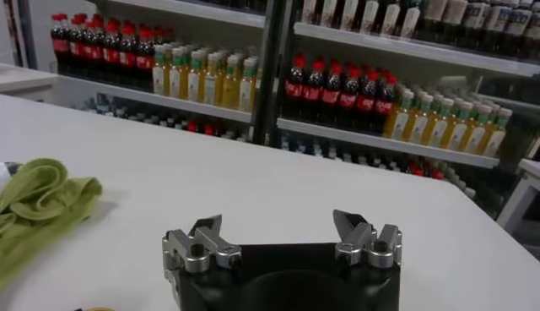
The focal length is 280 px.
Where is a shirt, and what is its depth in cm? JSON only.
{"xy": [33, 203], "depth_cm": 30.1}
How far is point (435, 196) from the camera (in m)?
0.560
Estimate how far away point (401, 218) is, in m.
0.466
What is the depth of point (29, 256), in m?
0.281
